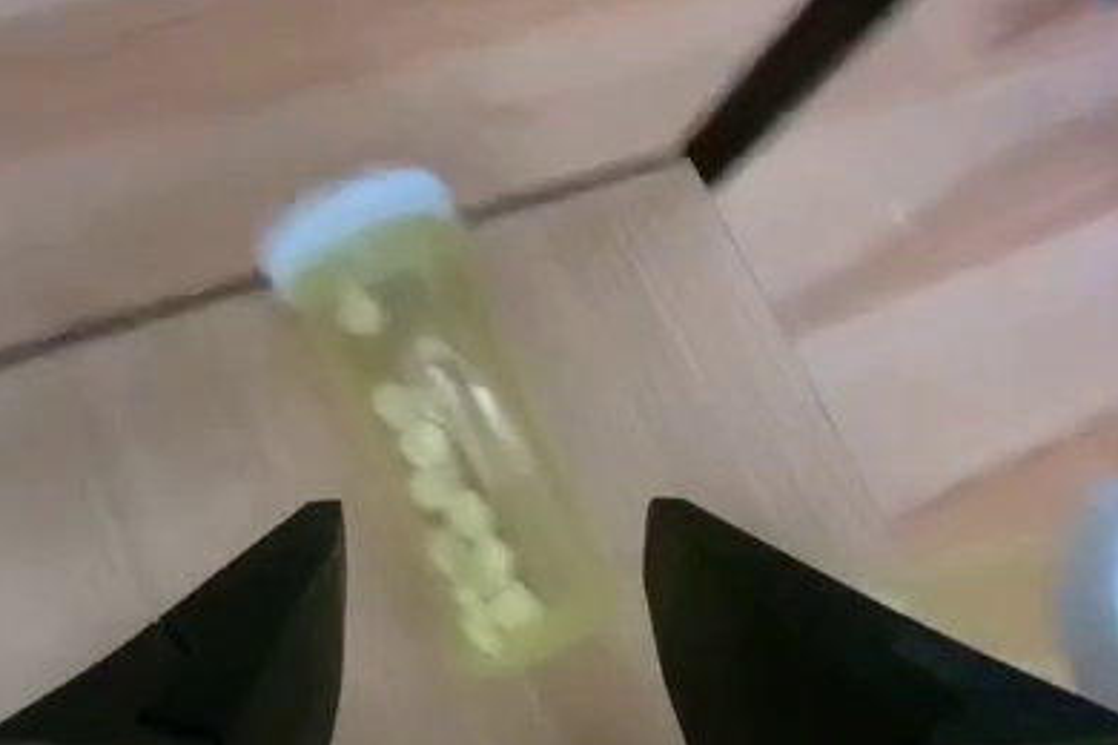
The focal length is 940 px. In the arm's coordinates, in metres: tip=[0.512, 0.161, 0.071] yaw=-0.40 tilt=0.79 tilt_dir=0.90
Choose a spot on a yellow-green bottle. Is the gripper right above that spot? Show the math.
Yellow-green bottle: at (428, 414)
Going straight down, the gripper lands at: (466, 579)
Error right in the image ~ -0.007 m
Error up in the image ~ 0.020 m
Image right, in the arm's axes = (cos(yaw), sin(yaw)) = (cos(-0.40), sin(-0.40)) = (0.921, -0.389)
Image up, in the arm's axes = (-sin(yaw), cos(yaw)) = (0.389, 0.921)
Move = error right * image right + error up * image up = -0.007 * (0.921, -0.389) + 0.020 * (0.389, 0.921) = (0.001, 0.021) m
New position = tip + move = (0.512, 0.161) + (0.001, 0.021) = (0.513, 0.182) m
Distance to move = sqrt(0.001**2 + 0.021**2) = 0.021 m
Lined up (within 0.02 m)? 0.021 >= 0.02, so no
